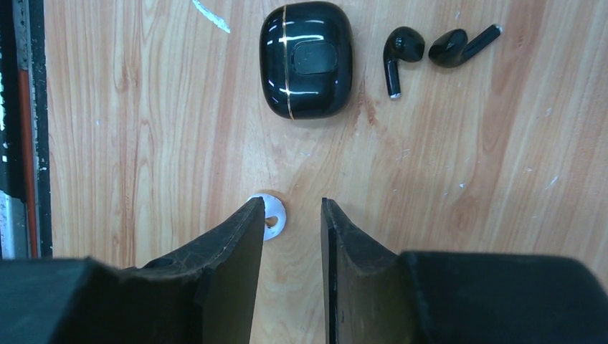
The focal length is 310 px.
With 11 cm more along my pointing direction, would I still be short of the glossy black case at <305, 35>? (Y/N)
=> N
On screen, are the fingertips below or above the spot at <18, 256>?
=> above
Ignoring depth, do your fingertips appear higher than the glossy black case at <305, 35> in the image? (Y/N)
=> N
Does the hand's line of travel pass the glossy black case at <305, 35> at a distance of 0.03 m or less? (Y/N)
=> N
